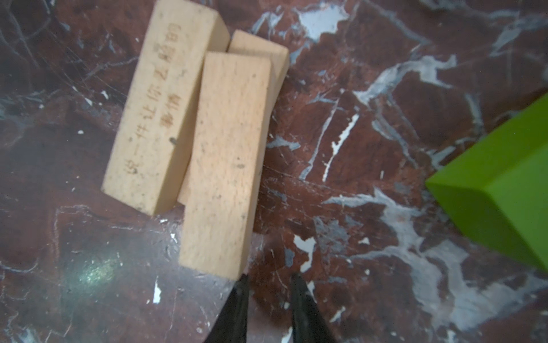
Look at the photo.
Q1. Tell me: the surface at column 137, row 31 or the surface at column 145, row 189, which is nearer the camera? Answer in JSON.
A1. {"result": "surface at column 145, row 189"}

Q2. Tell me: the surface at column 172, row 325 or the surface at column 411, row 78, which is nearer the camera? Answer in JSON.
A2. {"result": "surface at column 411, row 78"}

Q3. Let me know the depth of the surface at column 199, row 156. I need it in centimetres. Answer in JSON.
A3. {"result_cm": 7.2}

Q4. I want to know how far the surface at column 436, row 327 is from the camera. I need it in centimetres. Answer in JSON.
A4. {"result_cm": 8.9}

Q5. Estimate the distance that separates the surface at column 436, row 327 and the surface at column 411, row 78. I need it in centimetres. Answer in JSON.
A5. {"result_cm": 10.7}

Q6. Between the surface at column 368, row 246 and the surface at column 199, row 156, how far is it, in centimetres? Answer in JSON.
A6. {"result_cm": 8.5}

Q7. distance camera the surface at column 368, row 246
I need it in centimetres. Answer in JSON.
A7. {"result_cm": 9.2}

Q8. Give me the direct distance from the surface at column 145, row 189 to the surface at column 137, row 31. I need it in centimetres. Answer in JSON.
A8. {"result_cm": 8.6}

